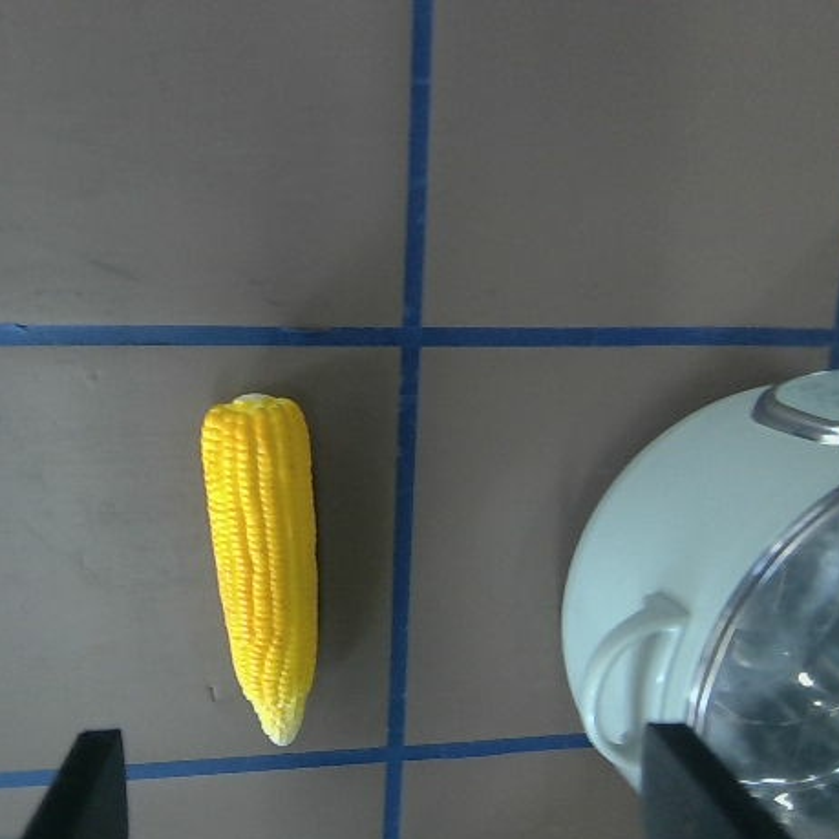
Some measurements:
After the gripper moves 50 cm in its pointing direction, are the fingertips short of the point level with the lid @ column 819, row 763?
(A) Yes (B) No
B
Along the horizontal axis of the image, is the lid left or right of the corn?
(A) left (B) right
B
For the lid to reach the corn, which vertical direction in the image does it need to move?
(A) down (B) up
B
